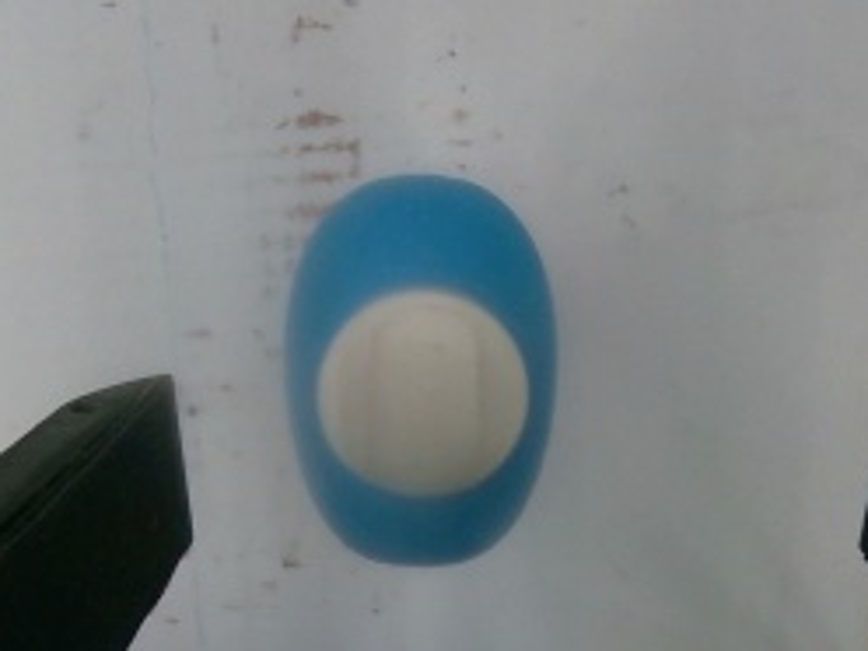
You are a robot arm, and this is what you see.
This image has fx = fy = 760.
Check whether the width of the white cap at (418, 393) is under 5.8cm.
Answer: Yes.
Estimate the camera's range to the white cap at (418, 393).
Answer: About 106mm.
